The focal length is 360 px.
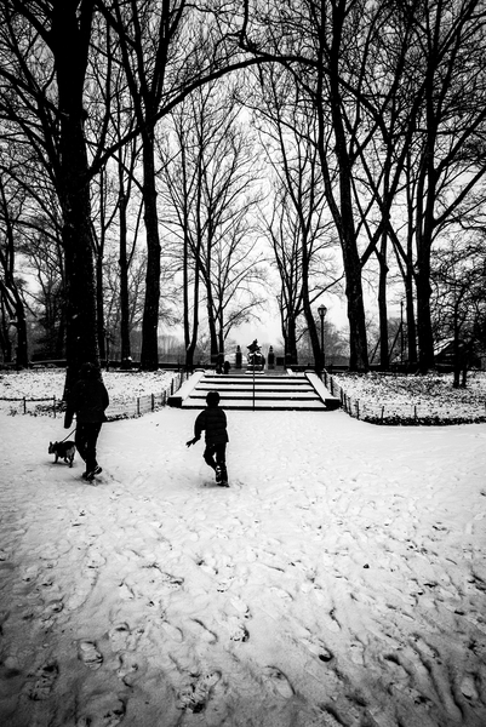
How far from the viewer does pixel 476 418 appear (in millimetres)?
10945

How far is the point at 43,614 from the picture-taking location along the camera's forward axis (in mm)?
2863

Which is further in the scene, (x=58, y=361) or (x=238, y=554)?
(x=58, y=361)

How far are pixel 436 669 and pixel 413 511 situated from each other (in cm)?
267

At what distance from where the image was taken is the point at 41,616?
2852 mm

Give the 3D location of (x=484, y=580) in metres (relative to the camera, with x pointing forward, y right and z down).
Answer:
(3.57, 2.39, 2.16)

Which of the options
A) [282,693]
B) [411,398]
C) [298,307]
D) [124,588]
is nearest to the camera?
[282,693]

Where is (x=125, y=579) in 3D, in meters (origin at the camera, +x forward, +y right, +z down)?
(3.40, -1.11, 2.04)

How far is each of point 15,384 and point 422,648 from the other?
1823cm

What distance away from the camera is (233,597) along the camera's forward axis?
10.7 ft

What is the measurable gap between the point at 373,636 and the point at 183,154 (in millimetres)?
26334

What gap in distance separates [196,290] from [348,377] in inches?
500

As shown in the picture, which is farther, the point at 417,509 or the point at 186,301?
the point at 186,301

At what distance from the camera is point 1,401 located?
14.2 m

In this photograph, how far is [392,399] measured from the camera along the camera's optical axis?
13.2 meters

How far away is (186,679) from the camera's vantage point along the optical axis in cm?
239

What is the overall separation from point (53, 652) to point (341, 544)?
3047mm

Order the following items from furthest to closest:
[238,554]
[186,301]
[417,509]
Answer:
[186,301]
[417,509]
[238,554]

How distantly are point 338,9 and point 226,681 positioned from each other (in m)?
18.3

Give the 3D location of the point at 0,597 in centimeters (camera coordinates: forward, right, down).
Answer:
(301, -203, 196)

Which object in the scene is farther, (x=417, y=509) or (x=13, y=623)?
(x=417, y=509)

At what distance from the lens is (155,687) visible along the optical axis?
230 centimetres

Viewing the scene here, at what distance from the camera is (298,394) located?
15.4 m
